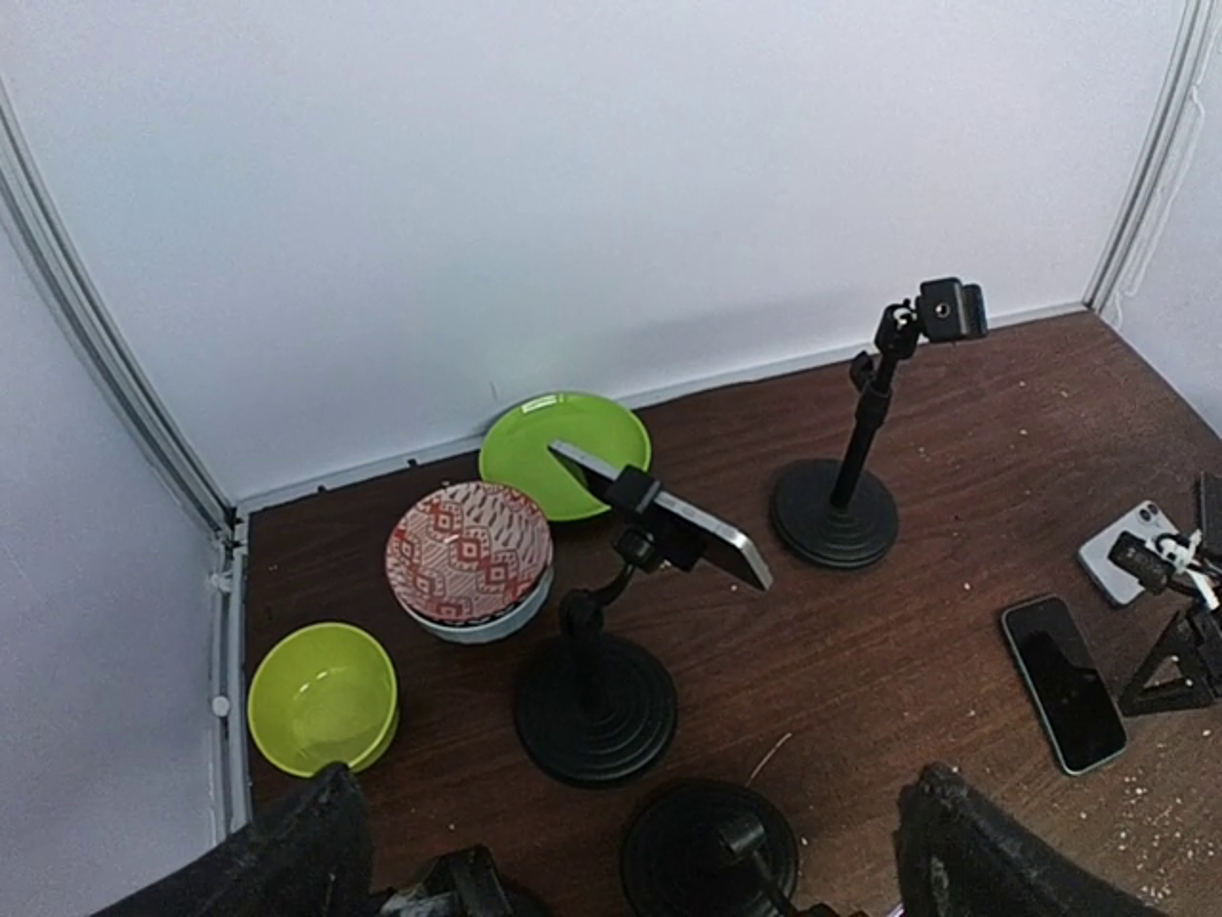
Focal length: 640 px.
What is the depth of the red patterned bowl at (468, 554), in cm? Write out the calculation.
True span ≈ 11.9 cm
Opposite edges: (394, 591), (544, 516)
Apparent span = sqrt((544 - 394)^2 + (591 - 516)^2) = 168 px
Depth = focal length * true span / apparent span = 640 * 11.9 / 168 = 45.3 cm
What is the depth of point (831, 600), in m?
0.48
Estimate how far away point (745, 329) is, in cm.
64.4
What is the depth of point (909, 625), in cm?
46.1
